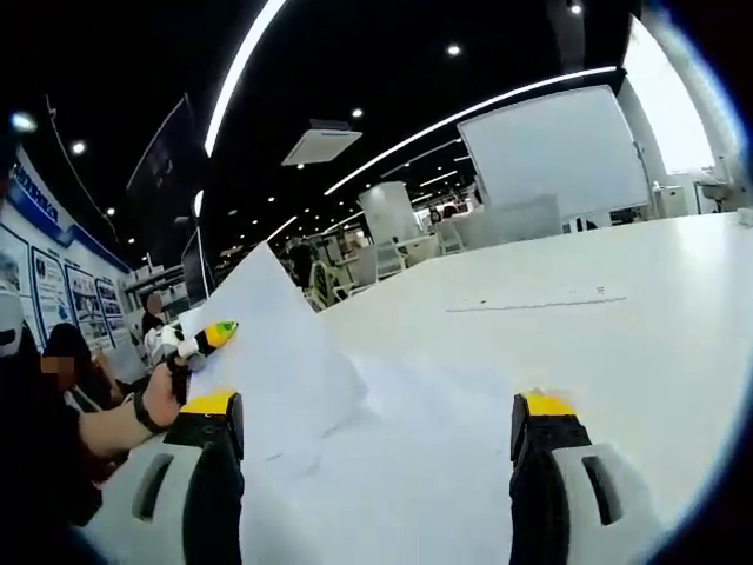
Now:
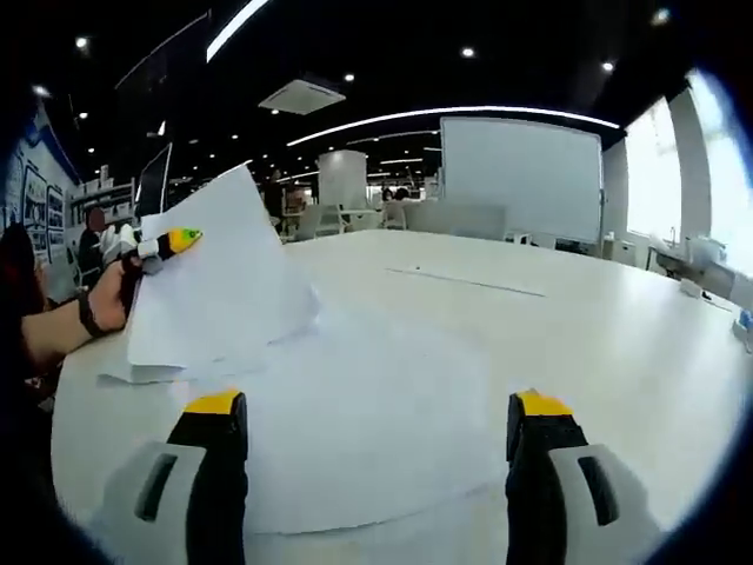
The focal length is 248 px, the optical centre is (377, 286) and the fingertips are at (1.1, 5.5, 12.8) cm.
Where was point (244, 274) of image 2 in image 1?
[285, 364]
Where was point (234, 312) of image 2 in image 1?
[283, 405]
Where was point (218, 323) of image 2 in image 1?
[269, 417]
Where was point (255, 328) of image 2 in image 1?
[306, 419]
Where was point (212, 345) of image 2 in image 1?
[265, 442]
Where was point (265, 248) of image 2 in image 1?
[302, 329]
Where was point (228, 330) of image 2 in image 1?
[281, 423]
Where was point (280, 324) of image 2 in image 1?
[331, 412]
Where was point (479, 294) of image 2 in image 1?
[551, 321]
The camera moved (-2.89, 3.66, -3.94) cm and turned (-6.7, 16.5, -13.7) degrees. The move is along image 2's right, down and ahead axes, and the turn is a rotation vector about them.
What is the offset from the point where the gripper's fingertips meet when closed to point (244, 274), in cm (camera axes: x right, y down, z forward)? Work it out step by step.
Match in image 1: (285, 364)
Lens distortion: too large to triangulate
Estimated depth ≈ 26.0 cm
Right of the camera ≈ -15.5 cm
Down from the camera ≈ -1.3 cm
From the fingertips = (right, down, depth) − fingertips = (-15.5, -1.3, 26.0) − (1.1, 5.5, 12.8) = (-16.6, -6.8, 13.2) cm
Between the fingers? no
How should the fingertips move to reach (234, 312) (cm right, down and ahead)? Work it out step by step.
Match in image 1: (283, 405)
Lens distortion: large, but it mostly cancels out here
Without the rotation = (283, 405) rotated by (6.7, -16.5, 13.7) degrees = (168, 352)
Shift in x = 168 − 234 = -66 px
Pixels from centre = 168 − 377 = -209 px
Depth = (focal length × move right − pixels from centre × move ahead) / shift = (248 × (-2.89) − (-209) × (-3.94)) / (-66) = (-716.72 − 823.46) / (-66) = -1540.18 / (-66) = 23.3 cm
Right of the camera ≈ -15.2 cm
Down from the camera ≈ 2.8 cm
From the fingertips = (right, down, depth) − fingertips = (-15.2, 2.8, 23.3) − (1.1, 5.5, 12.8) = (-16.3, -2.7, 10.5) cm
Between the fingers? no
